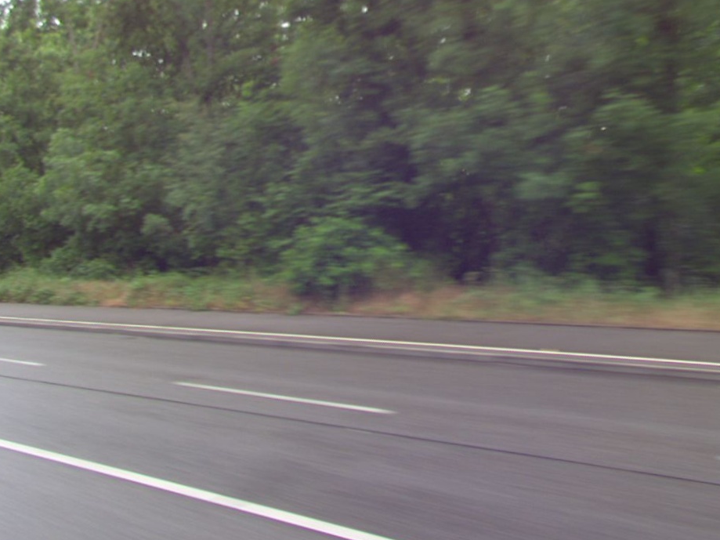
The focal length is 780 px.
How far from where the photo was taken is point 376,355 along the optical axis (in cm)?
1148

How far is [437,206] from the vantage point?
18.1 m

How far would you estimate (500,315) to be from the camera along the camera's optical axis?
45.5 ft

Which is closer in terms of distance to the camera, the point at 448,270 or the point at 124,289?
the point at 448,270

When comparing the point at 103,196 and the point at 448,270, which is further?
the point at 103,196

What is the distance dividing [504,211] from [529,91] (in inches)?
91.8

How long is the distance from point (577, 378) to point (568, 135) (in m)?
6.26

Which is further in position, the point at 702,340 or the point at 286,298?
the point at 286,298

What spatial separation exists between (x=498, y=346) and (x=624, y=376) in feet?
7.66

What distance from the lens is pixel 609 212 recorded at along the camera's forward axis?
14.8 metres

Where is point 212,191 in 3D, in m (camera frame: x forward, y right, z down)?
(20.00, -3.79, -1.96)

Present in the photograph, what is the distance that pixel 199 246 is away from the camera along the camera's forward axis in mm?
20529

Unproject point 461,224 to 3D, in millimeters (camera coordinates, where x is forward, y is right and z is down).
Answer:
(20508, 2656, -1171)

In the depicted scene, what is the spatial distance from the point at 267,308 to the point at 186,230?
7075 millimetres

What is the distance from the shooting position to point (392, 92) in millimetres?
17278

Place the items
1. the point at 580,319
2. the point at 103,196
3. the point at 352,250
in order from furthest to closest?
the point at 103,196 → the point at 352,250 → the point at 580,319

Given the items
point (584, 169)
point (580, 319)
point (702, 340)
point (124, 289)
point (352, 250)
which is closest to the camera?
point (702, 340)

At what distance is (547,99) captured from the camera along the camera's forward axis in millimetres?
14158

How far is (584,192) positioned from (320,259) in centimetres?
545

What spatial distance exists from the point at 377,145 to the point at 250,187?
458 cm

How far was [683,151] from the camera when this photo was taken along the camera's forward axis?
43.3 ft

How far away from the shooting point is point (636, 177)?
54.7ft

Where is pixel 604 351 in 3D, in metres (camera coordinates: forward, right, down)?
(10.50, 3.26, 1.05)
